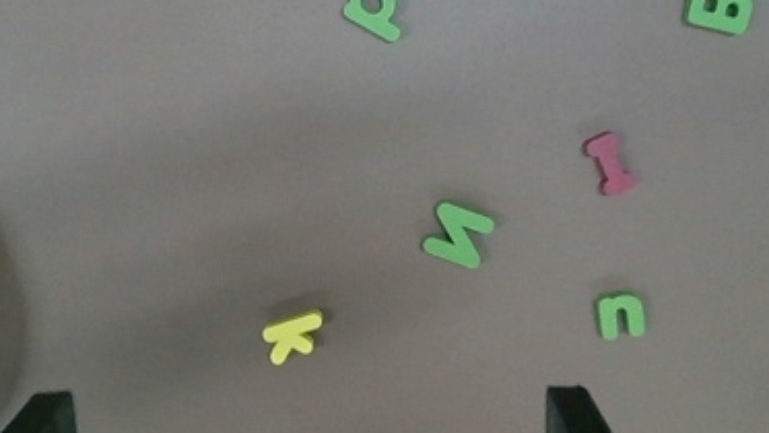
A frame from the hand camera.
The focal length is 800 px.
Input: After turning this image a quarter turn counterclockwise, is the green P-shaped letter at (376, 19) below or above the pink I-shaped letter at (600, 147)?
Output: below
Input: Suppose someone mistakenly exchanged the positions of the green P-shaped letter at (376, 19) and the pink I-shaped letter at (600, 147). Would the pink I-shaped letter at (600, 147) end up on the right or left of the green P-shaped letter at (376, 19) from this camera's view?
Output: left
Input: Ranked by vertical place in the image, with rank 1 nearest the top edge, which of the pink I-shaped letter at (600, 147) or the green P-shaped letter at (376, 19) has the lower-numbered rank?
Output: the green P-shaped letter
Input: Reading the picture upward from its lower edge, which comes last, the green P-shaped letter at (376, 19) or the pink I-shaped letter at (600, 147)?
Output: the green P-shaped letter
